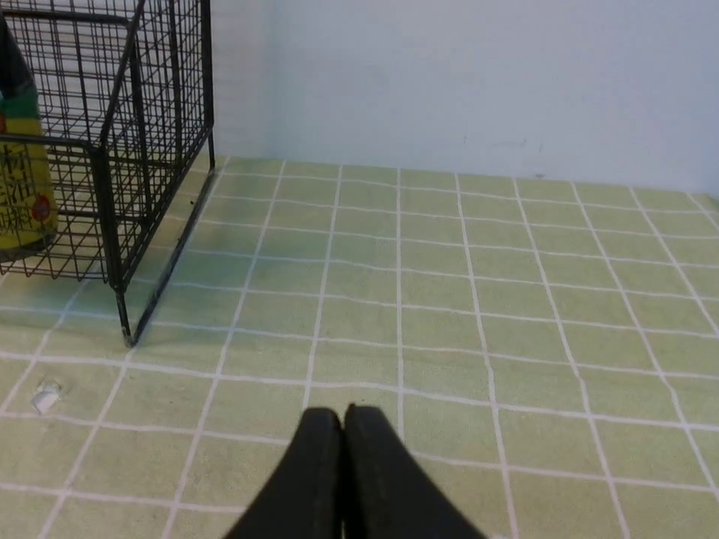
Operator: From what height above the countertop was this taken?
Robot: approximately 254 millimetres
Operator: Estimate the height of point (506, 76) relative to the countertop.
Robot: approximately 86 millimetres
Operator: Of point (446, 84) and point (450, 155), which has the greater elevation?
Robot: point (446, 84)
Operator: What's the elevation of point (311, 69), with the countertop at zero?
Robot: approximately 79 millimetres
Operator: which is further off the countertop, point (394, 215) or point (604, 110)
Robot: point (604, 110)
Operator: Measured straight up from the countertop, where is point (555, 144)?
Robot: approximately 35 millimetres
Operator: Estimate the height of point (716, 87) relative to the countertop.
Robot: approximately 92 millimetres
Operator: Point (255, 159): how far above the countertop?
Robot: approximately 0 millimetres
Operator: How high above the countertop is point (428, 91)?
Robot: approximately 69 millimetres
